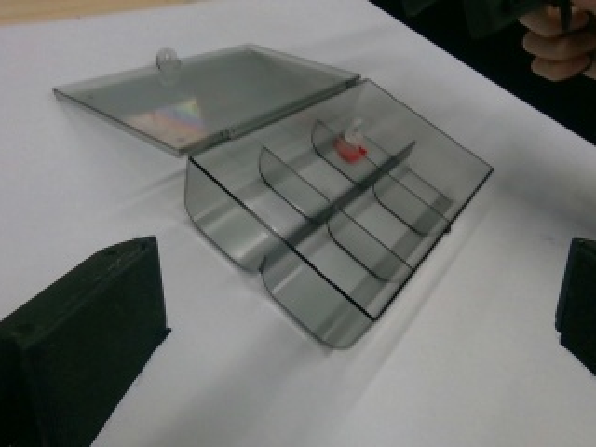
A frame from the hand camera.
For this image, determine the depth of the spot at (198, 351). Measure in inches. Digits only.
7.6
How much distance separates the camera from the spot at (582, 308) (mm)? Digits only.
72
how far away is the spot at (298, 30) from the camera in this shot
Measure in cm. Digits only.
44.3
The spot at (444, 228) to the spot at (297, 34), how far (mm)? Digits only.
305
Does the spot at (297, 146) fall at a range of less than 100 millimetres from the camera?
Nope.
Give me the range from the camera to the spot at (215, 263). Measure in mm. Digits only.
225
